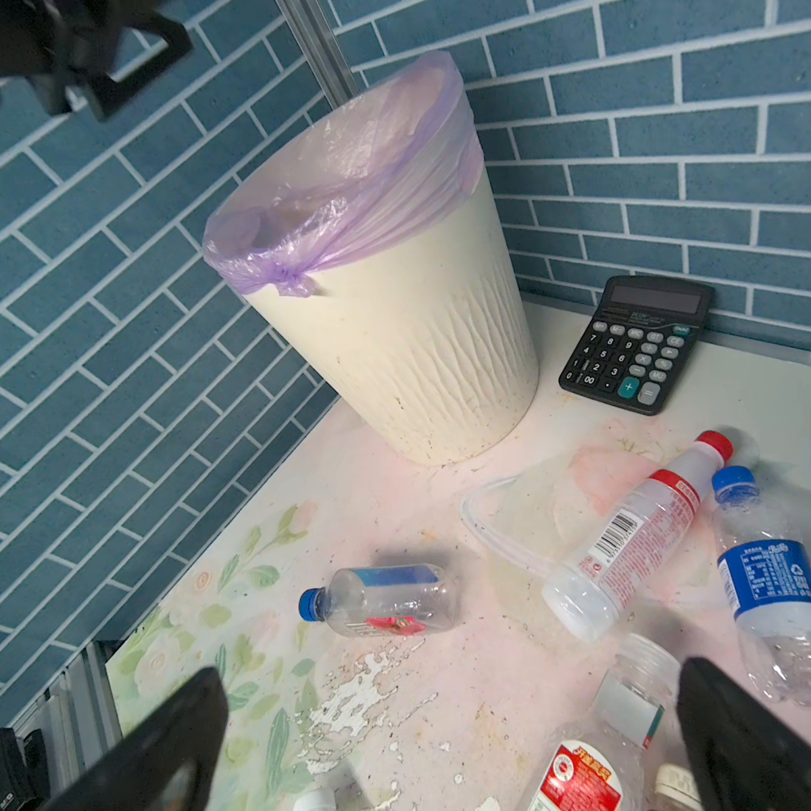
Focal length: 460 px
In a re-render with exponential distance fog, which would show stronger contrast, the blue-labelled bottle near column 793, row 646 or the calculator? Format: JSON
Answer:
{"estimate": "the blue-labelled bottle"}
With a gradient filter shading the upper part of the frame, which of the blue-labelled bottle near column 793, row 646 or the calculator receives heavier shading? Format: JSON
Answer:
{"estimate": "the calculator"}
